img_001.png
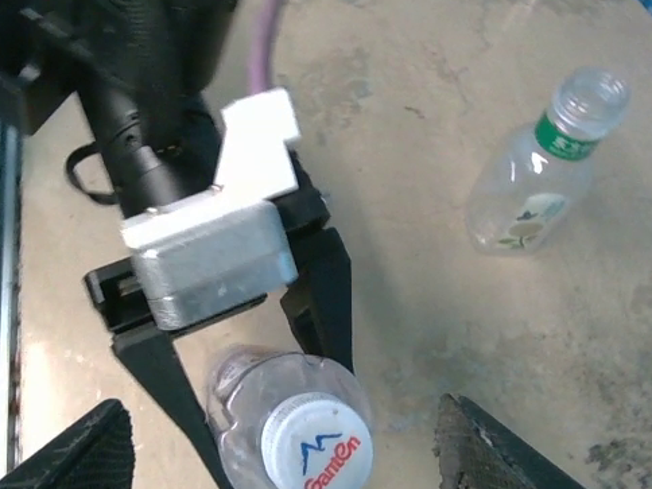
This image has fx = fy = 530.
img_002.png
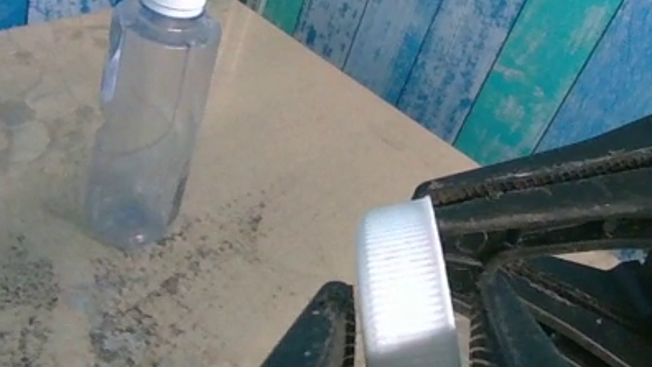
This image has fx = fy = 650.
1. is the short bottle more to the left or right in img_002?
left
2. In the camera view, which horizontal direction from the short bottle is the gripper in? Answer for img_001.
left
